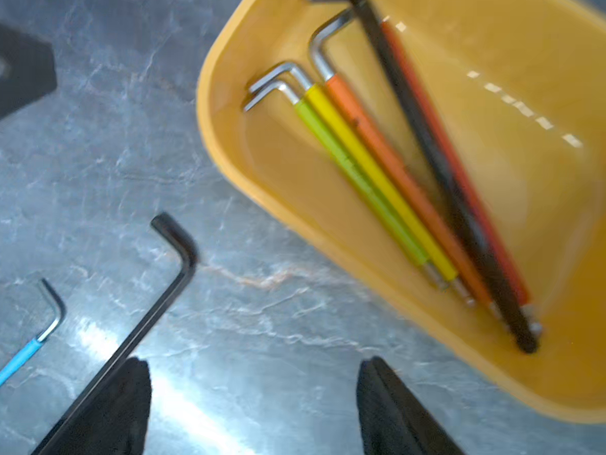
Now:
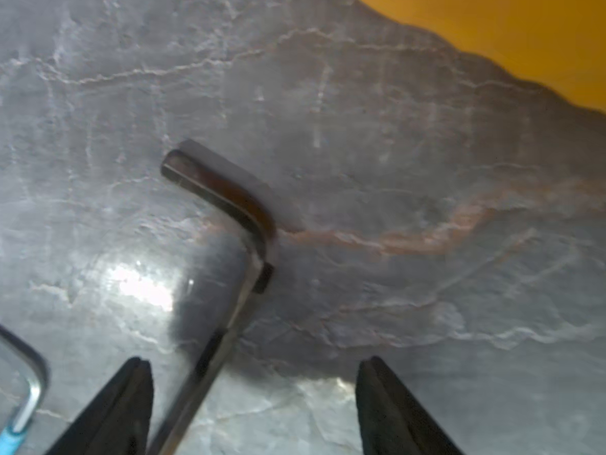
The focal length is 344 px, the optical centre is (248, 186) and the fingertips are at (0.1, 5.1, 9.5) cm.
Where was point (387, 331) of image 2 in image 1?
[236, 324]
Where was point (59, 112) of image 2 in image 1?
[111, 186]
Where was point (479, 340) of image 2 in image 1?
[278, 337]
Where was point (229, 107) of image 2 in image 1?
[188, 202]
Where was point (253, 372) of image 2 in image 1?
[169, 333]
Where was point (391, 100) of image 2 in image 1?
[256, 216]
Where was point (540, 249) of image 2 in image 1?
[309, 297]
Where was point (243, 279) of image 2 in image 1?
[175, 283]
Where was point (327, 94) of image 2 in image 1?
[230, 207]
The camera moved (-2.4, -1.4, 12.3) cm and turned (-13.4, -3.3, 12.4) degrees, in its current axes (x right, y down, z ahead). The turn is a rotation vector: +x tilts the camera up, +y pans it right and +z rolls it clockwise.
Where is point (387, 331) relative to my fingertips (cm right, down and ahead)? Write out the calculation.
Match in image 1: (236, 324)
Lens distortion: small
Corrected for the turn = (236, 324) rotated by (13.4, 3.3, -12.4) degrees = (276, 235)
Parallax in x = 276 - 387 = -111 px
Pixels from centre = 276 - 248 = 28 px
Depth = (focal length × move right - pixels from centre × move ahead) / parallax = (344 × (-2.4) - 28 × 12.3) / (-111) = (-825.6 - 344.4) / (-111) = -1170 / (-111) = 10.5 cm
Right of the camera ≈ 4.2 cm
Down from the camera ≈ 4.1 cm
Offset = (right, down, depth) - fingertips = (4.2, 4.1, 10.5) - (0.1, 5.1, 9.5) = (4.1, -1.0, 1.0) cm
If I closed now, would that point be between the fingertips? maybe
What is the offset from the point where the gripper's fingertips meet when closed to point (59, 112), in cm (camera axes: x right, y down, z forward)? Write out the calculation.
Match in image 1: (111, 186)
Lens distortion: small
Corrected for the turn = (111, 186) rotated by (13.4, 3.3, -12.4) degrees = (126, 133)
Parallax in x = 126 - 59 = 67 px
Pixels from centre = 126 - 248 = -122 px
Depth = (focal length × move right - pixels from centre × move ahead) / parallax = (344 × (-2.4) - (-122) × 12.3) / 67 = (-825.6 - (-1500.6)) / 67 = 675 / 67 = 10.1 cm
Right of the camera ≈ -5.6 cm
Down from the camera ≈ -2.0 cm
Offset = (right, down, depth) - fingertips = (-5.6, -2.0, 10.1) - (0.1, 5.1, 9.5) = (-5.7, -7.1, 0.6) cm
If I closed now, would that point be between the fingertips? no
